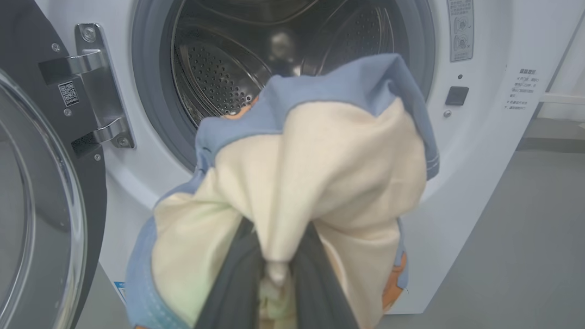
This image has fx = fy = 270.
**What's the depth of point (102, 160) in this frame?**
26.9 centimeters.

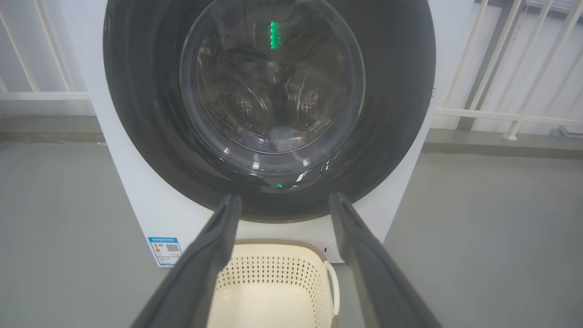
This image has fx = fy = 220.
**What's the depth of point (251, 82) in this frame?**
38.2 centimeters.

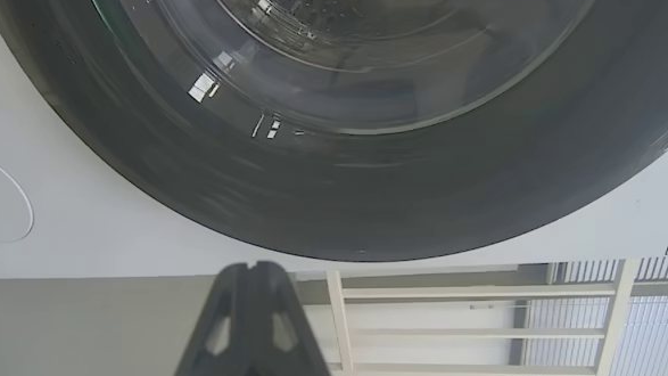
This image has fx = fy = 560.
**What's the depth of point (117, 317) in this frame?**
85.6 centimeters.

